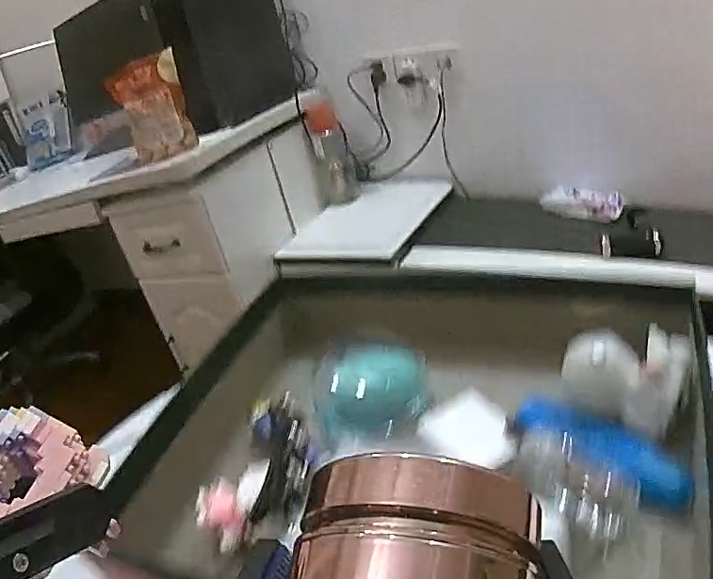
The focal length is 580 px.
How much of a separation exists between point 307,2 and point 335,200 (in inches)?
20.98

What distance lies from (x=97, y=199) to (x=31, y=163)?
112.8cm

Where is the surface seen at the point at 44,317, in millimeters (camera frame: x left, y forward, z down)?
(1092, 1833, 50)

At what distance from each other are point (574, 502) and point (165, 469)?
213 millimetres

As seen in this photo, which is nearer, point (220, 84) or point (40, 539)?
point (40, 539)

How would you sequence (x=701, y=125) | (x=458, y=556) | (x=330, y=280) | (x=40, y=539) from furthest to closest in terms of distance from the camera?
1. (x=701, y=125)
2. (x=330, y=280)
3. (x=40, y=539)
4. (x=458, y=556)

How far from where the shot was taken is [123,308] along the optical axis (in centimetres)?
233.8

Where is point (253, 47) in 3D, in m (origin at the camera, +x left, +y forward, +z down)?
(0.245, 1.281, -0.581)

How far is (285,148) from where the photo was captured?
4.437 feet

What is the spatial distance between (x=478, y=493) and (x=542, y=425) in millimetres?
204

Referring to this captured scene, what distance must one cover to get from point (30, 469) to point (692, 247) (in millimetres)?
1167

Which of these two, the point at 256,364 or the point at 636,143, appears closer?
the point at 256,364

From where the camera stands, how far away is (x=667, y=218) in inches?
45.12

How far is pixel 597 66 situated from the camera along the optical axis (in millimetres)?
1136

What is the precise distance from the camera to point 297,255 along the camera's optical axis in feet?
4.235

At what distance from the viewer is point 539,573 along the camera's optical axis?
3.55 inches

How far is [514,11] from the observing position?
1.158m

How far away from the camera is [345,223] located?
1.368 m

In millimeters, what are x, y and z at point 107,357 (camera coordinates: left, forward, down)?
(926, 2014, 217)

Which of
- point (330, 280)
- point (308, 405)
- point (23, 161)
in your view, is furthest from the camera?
point (23, 161)

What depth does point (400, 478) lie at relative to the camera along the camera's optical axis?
0.092 m

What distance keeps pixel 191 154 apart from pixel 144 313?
1.294 metres

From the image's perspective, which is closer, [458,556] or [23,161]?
[458,556]
